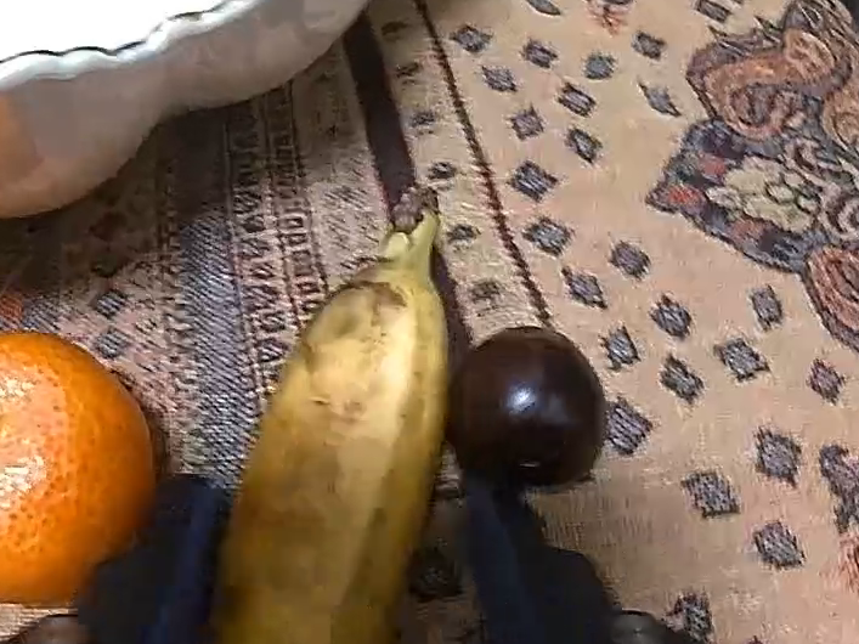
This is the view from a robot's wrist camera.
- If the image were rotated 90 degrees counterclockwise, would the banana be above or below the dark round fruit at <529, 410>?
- Below.
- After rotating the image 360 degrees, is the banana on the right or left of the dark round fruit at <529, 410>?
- Left.
